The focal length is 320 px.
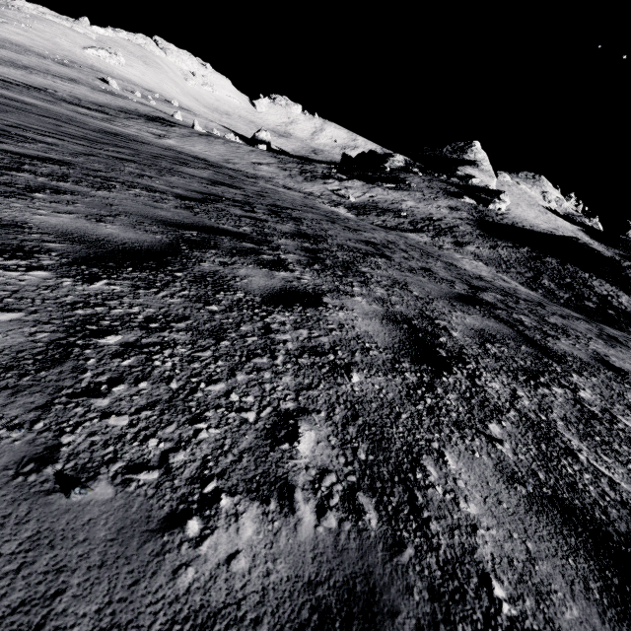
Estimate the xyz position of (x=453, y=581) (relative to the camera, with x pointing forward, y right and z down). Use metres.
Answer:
(0.78, 0.34, 0.66)

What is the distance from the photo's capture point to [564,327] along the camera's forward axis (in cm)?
580

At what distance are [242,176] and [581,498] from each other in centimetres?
1853

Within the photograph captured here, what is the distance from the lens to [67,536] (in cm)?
62

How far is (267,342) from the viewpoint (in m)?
1.64

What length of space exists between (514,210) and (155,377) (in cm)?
5577

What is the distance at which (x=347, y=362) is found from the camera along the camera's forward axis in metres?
1.72

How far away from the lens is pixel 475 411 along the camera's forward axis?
5.49 feet

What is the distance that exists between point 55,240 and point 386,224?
22.9 meters

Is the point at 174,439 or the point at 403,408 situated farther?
the point at 403,408

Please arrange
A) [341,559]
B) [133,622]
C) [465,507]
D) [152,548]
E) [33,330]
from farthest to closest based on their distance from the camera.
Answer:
1. [33,330]
2. [465,507]
3. [341,559]
4. [152,548]
5. [133,622]

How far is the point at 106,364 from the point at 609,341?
8.17m

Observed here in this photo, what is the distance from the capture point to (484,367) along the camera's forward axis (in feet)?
7.77

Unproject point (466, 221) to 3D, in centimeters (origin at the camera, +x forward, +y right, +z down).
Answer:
(3198, 1534, -955)

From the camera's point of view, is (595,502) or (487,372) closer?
(595,502)

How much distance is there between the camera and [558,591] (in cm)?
85

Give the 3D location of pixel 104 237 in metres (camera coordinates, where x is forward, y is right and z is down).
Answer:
(2.33, -1.56, -0.58)

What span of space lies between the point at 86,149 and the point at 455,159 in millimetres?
74915

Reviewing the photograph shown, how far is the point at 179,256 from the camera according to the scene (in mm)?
2484

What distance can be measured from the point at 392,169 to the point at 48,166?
59414 mm

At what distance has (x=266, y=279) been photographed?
8.73 feet

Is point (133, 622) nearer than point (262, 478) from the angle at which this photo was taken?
Yes

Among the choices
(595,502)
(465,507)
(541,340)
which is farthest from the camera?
(541,340)
